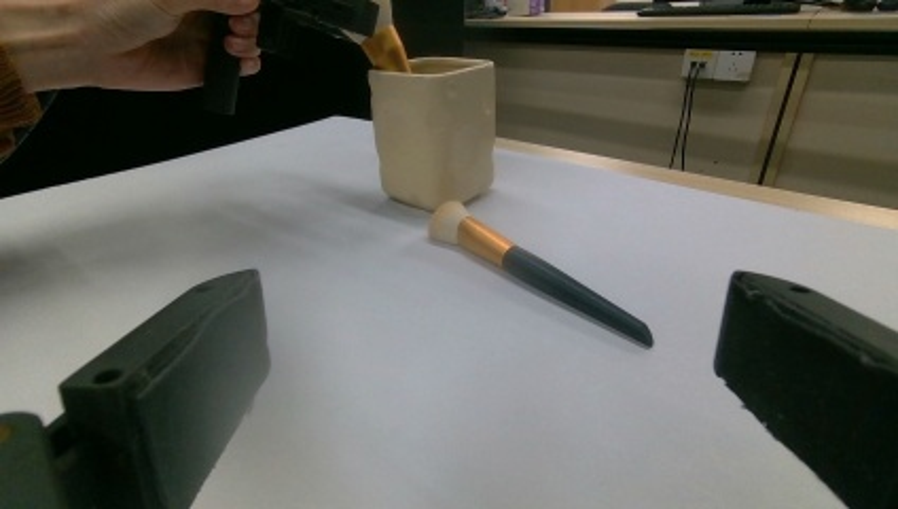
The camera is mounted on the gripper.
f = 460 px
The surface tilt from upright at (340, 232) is 90°.
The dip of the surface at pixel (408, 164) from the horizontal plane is 88°.
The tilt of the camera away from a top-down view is 60°.
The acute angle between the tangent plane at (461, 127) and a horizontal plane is 89°.
